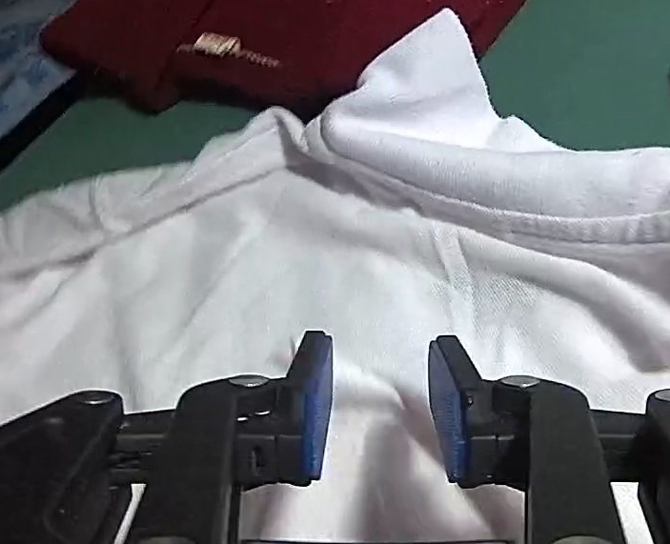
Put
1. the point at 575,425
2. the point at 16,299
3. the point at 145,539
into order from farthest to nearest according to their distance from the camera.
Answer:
the point at 16,299 > the point at 575,425 > the point at 145,539

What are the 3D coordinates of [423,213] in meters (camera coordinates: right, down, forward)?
(0.033, -0.022, 0.266)

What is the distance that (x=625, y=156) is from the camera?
0.715ft

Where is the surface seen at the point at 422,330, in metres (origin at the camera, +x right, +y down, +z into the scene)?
(0.029, 0.020, 0.240)

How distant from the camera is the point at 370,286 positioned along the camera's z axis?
10.26 inches

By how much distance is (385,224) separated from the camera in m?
0.268

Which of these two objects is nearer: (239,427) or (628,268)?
(239,427)

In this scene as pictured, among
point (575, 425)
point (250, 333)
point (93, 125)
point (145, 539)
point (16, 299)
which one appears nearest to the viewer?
point (145, 539)

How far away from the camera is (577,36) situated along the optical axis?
1.072ft

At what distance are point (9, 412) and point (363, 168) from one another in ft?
0.611

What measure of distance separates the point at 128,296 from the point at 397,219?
127 mm

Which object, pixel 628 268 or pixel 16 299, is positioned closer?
pixel 628 268

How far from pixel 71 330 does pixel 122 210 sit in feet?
0.202

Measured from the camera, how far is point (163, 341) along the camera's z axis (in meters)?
0.283

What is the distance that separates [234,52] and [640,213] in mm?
238

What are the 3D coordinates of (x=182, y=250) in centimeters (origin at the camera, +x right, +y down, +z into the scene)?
(-6.8, -0.9, 31.4)

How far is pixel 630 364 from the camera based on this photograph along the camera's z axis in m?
0.202

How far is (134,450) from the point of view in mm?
88

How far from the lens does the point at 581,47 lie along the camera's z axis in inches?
12.58

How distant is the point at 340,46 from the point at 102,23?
18.4 cm

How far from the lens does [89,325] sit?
303 mm

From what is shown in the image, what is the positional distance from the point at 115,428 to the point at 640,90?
0.276m

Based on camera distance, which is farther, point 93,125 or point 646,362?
point 93,125
